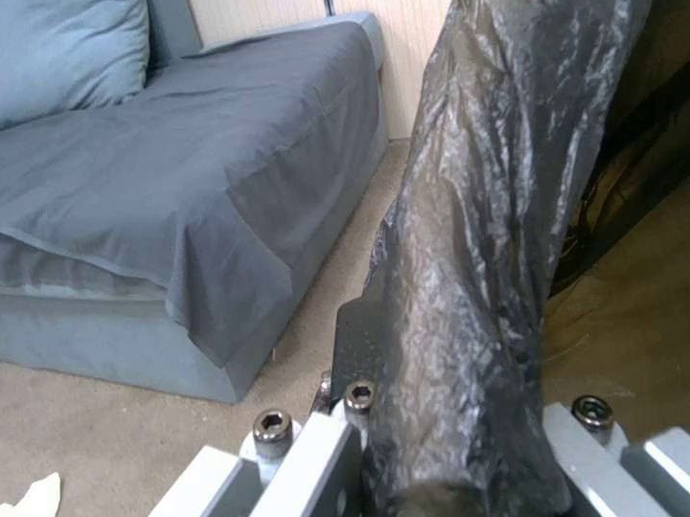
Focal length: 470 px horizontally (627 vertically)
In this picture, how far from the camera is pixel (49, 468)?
About 76.5cm.
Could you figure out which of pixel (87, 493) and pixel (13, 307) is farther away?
Pixel (13, 307).
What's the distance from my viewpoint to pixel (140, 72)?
About 112.8cm.
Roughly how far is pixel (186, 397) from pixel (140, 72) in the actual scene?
About 63.9cm.
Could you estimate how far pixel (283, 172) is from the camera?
About 75.4cm.
